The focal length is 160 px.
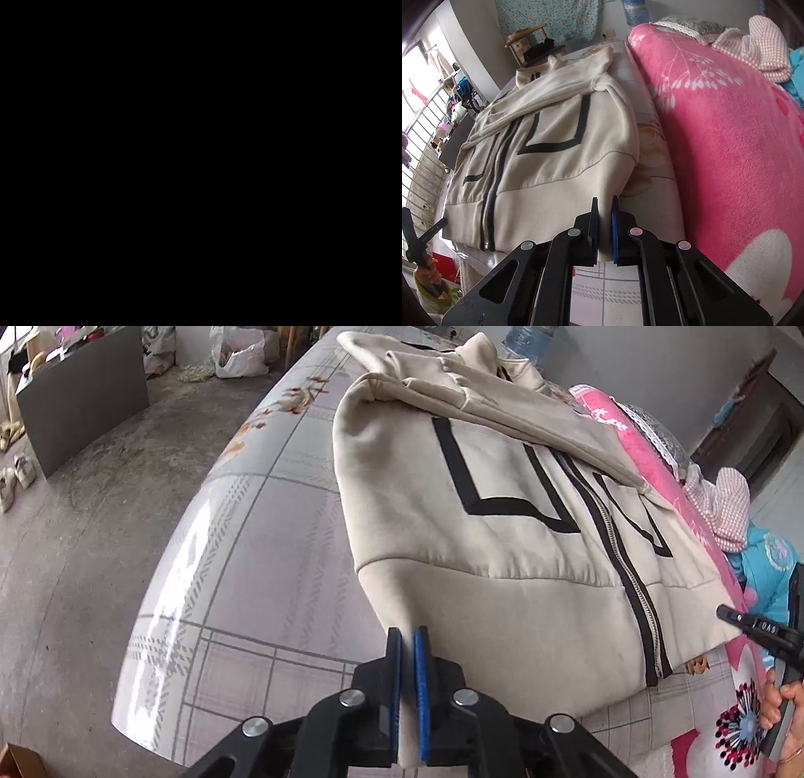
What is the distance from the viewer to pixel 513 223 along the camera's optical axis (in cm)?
17.4

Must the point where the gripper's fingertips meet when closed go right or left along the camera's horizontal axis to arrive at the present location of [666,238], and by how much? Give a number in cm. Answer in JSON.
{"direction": "right", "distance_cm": 5.2}

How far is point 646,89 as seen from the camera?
0.26 m

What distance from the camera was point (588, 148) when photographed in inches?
7.65

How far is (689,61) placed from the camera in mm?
231

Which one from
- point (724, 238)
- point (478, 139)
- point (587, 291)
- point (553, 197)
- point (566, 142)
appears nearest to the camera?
point (724, 238)

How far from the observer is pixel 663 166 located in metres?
0.16

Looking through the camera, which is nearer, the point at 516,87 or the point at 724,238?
the point at 724,238

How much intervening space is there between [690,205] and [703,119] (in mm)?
108

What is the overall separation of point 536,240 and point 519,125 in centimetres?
23.8

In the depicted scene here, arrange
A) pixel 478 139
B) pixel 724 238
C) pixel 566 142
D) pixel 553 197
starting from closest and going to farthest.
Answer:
pixel 724 238, pixel 553 197, pixel 566 142, pixel 478 139

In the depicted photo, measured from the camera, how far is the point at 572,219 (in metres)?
0.15

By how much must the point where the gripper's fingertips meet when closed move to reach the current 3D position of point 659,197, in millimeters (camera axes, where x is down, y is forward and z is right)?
(-4, 13, 49)

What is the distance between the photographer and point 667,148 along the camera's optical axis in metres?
0.18

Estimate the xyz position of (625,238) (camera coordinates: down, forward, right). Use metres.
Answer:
(0.040, 0.076, 0.010)

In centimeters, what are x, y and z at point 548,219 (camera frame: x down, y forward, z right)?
(6.6, 16.4, -7.0)

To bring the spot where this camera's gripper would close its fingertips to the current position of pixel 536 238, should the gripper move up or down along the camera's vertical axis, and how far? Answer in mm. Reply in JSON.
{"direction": "down", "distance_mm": 52}

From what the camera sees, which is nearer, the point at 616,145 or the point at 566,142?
the point at 616,145

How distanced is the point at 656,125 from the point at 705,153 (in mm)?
76

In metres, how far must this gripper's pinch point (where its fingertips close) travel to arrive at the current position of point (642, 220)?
0.03

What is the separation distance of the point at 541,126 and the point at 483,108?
2.12 m

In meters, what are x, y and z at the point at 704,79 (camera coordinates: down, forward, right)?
(-0.139, 0.187, 0.158)

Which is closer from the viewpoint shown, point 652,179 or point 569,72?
point 652,179

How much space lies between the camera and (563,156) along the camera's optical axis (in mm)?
205

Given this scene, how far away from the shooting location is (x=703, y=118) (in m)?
0.16

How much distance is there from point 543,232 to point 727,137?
0.776 feet
